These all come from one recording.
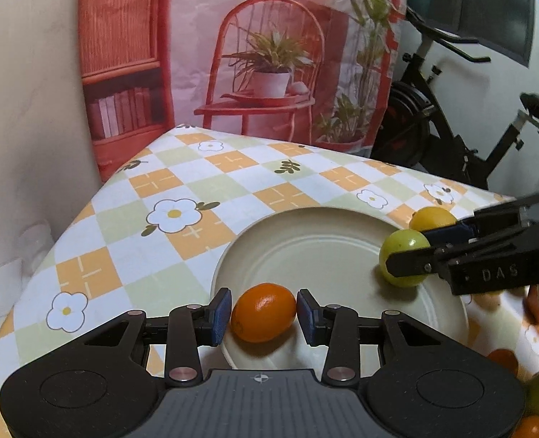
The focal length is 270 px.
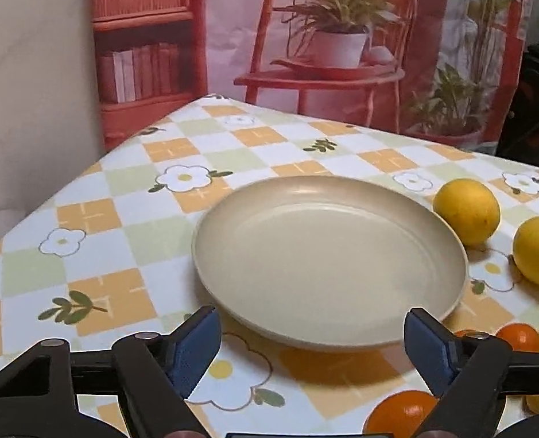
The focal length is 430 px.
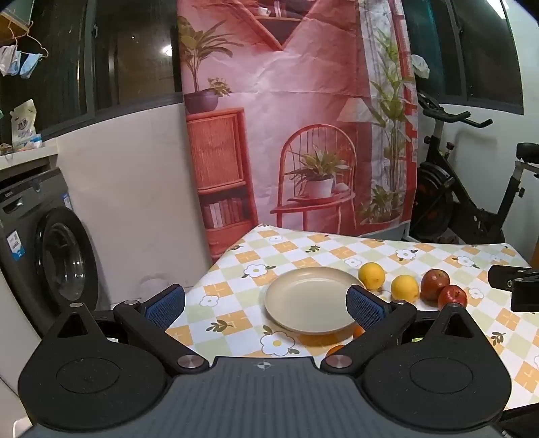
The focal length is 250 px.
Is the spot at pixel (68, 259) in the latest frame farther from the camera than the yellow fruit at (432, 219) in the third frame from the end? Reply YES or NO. YES
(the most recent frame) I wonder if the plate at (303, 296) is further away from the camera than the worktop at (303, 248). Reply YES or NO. NO
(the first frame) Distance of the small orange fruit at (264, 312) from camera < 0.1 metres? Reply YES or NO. NO
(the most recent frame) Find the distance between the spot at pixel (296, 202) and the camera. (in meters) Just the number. 1.103
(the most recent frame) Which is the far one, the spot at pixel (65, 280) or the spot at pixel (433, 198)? spot at pixel (433, 198)
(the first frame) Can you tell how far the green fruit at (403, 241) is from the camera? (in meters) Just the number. 0.187
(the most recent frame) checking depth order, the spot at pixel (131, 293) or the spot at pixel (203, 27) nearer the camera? spot at pixel (203, 27)
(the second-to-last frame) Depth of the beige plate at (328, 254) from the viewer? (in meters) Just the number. 0.322
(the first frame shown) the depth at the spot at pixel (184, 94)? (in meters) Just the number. 0.614
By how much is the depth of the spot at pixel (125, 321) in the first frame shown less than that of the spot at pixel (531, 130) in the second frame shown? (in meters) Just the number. 1.192
